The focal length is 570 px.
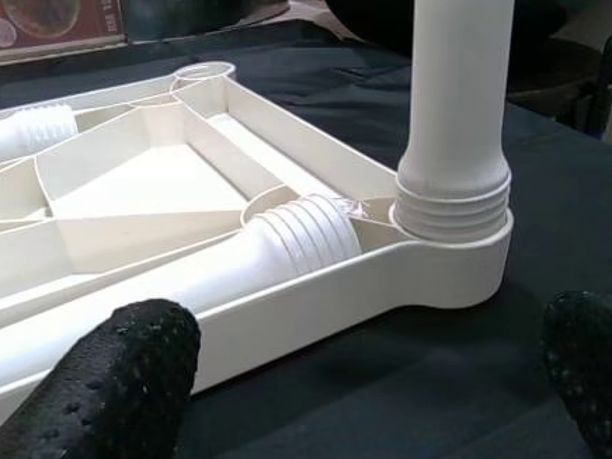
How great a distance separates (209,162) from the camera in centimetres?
38.2

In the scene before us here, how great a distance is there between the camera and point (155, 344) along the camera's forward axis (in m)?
0.082

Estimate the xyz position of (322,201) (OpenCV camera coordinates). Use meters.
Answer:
(0.007, -0.011, 0.231)

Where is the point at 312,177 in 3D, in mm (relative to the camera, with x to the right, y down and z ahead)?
(4, -29, 330)

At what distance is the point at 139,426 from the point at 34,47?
811 millimetres

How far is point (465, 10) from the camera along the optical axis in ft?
0.635

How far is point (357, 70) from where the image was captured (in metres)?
0.559

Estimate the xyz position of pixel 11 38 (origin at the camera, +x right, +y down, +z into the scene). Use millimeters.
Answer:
(-369, -239, 763)

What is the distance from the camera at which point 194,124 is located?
39.8 cm

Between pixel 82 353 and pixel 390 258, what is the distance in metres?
0.155

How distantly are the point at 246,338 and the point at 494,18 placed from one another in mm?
138

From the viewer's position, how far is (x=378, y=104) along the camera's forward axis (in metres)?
0.465

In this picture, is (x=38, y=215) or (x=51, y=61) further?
(x=51, y=61)

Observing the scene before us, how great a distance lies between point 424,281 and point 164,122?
0.847ft

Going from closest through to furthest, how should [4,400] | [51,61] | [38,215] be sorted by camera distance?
[4,400]
[38,215]
[51,61]

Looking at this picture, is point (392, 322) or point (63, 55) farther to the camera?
point (63, 55)

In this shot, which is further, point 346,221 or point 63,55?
point 63,55

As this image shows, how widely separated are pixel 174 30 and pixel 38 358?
0.695 metres

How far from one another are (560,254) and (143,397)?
235 millimetres

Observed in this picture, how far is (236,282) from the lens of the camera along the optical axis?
0.675ft

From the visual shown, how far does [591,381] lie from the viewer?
8.3 cm

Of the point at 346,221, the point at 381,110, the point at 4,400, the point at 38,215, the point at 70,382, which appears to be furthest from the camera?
the point at 381,110

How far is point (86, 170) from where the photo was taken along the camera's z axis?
37.4 centimetres
